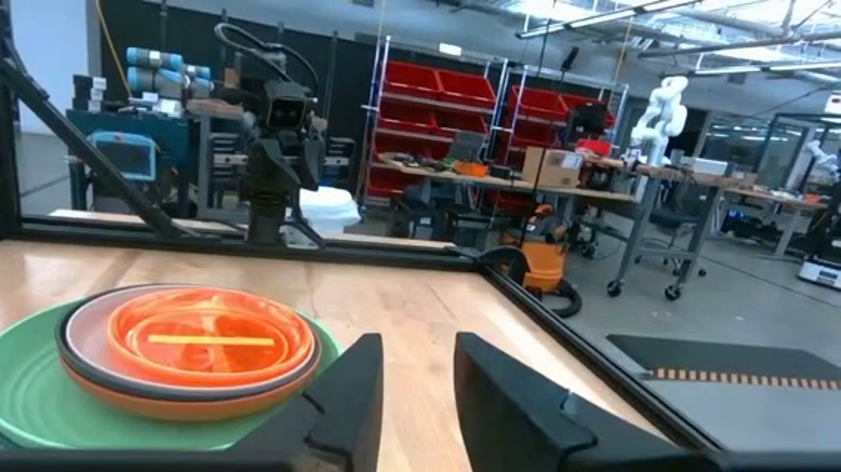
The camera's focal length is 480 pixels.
The TCP, moving up or down in the tool frame to center on the light green plate at pixel (36, 406), needs to go 14.0 centimetres down.
The approach-axis offset between the TCP and the light green plate at pixel (36, 406) is 16.6 centimetres.
Taken left-right from the claw, the light green plate at pixel (36, 406) is located 23.1 centimetres to the left.
